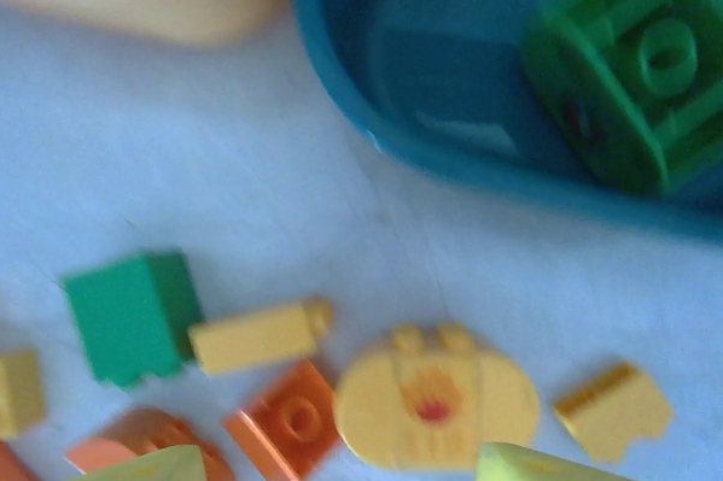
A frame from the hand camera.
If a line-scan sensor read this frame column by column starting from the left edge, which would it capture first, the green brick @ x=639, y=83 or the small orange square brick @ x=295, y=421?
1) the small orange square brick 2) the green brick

1)

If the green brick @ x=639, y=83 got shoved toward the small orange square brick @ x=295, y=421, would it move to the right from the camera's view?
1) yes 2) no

2)

